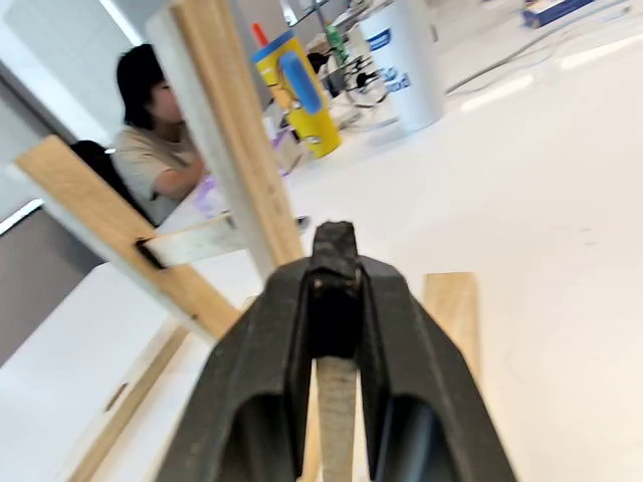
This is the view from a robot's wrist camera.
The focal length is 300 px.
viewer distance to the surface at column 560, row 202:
24.4 cm
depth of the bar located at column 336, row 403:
9.3 cm
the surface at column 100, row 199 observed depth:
23.0 cm
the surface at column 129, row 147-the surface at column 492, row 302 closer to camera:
the surface at column 492, row 302
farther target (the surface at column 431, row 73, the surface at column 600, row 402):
the surface at column 431, row 73
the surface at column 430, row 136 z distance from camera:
43.3 cm
